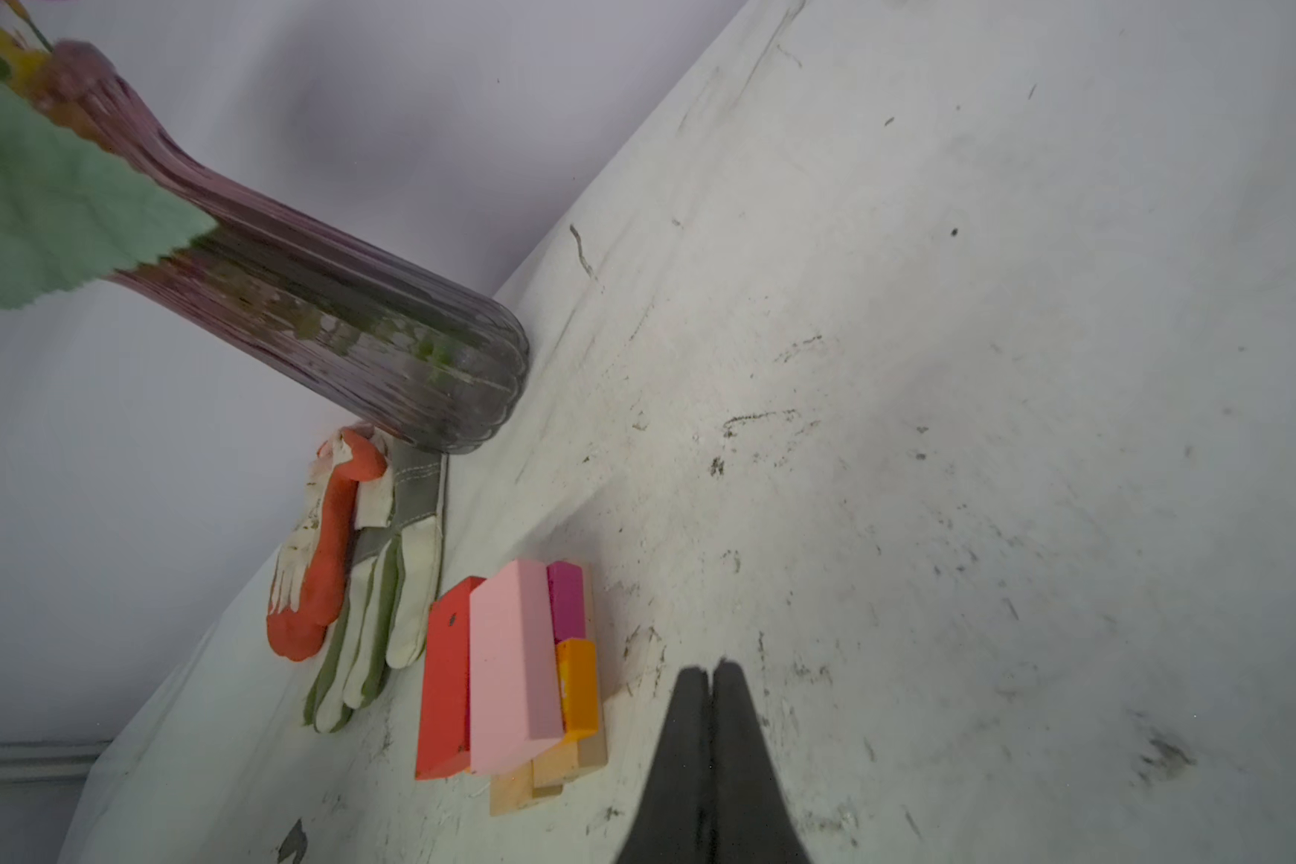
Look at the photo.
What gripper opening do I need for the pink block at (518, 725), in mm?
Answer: I'd put it at 32 mm.
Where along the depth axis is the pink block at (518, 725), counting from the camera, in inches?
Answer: I'd say 6.3 in.
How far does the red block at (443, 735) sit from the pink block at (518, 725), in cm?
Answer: Straight line: 3.9 cm.
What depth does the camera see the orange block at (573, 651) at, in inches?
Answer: Around 7.2 in.
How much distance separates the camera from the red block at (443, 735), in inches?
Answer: 7.0 in or so.
